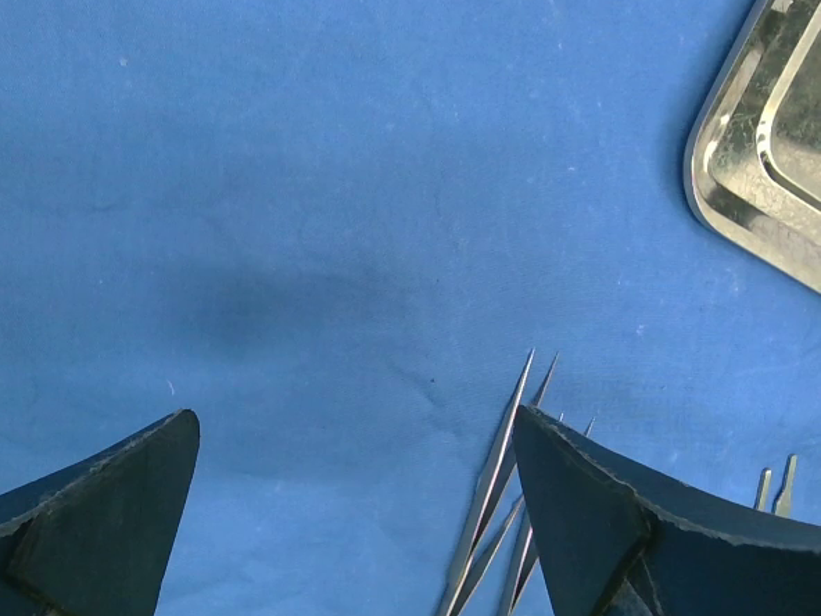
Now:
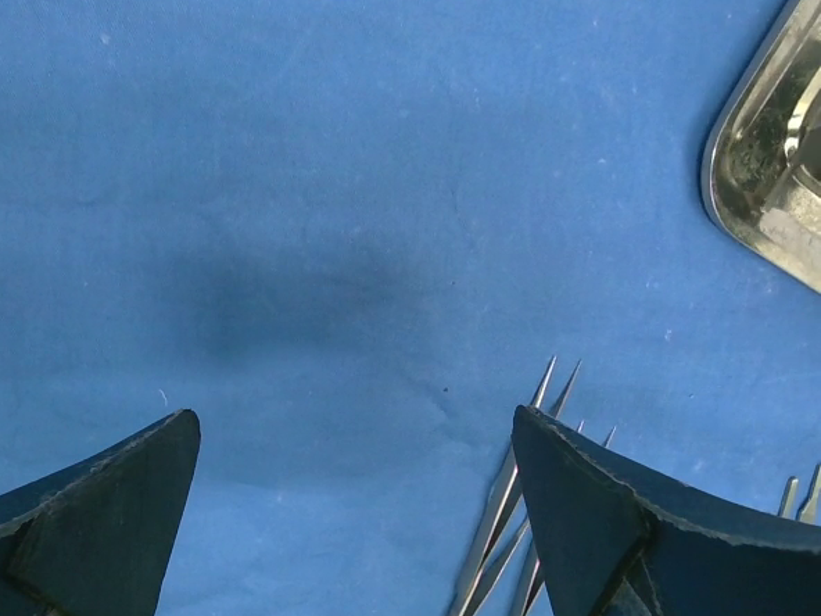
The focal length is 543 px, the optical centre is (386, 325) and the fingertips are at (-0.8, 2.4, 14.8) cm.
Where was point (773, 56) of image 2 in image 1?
[740, 67]
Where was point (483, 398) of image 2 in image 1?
[467, 389]
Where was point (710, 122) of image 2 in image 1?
[687, 128]
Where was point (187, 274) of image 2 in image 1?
[193, 272]
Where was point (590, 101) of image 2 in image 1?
[558, 115]
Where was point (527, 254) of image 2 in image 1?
[506, 254]
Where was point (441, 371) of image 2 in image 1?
[428, 363]
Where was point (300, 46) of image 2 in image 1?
[295, 67]
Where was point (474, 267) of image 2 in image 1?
[457, 265]
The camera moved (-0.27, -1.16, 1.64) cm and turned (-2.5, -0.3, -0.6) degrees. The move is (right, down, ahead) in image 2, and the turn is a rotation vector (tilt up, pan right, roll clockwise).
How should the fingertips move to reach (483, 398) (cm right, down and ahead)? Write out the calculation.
Match in image 1: (467, 389)
Lens distortion: small
Corrected for the turn = (467, 389) rotated by (2.5, 0.3, 0.6) degrees = (469, 366)
Shift in y = 366 - 398 = -32 px
Pixels from centre = 366 - 325 = 41 px
Depth = (focal length * move down - pixels from centre * move ahead) / shift = (543 * (-1.16) - 41 * 1.64) / (-32) = (-629.88 - 67.24) / (-32) = -697.12 / (-32) = 21.8 cm
Right of the camera = (x - centre x) * depth / focal length = (483 - 386) * 21.8 / 543 = 3.9 cm
Down from the camera = (y - centre y) * depth / focal length = (398 - 325) * 21.8 / 543 = 2.9 cm
Offset = (right, down, depth) - fingertips = (3.9, 2.9, 21.8) - (-0.8, 2.4, 14.8) = (4.7, 0.5, 7.0) cm
Between the fingers? no
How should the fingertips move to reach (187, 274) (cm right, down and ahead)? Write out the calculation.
Match in image 1: (193, 272)
Lens distortion: small
Corrected for the turn = (193, 272) rotated by (2.5, 0.3, 0.6) degrees = (196, 246)
Shift in y = 246 - 274 = -28 px
Pixels from centre = 246 - 325 = -79 px
Depth = (focal length * move down - pixels from centre * move ahead) / shift = (543 * (-1.16) - (-79) * 1.64) / (-28) = (-629.88 - (-129.56)) / (-28) = -500.32 / (-28) = 17.9 cm
Right of the camera = (x - centre x) * depth / focal length = (187 - 386) * 17.9 / 543 = -6.6 cm
Down from the camera = (y - centre y) * depth / focal length = (274 - 325) * 17.9 / 543 = -1.7 cm
Offset = (right, down, depth) - fingertips = (-6.6, -1.7, 17.9) - (-0.8, 2.4, 14.8) = (-5.8, -4.1, 3.1) cm
Between the fingers? no
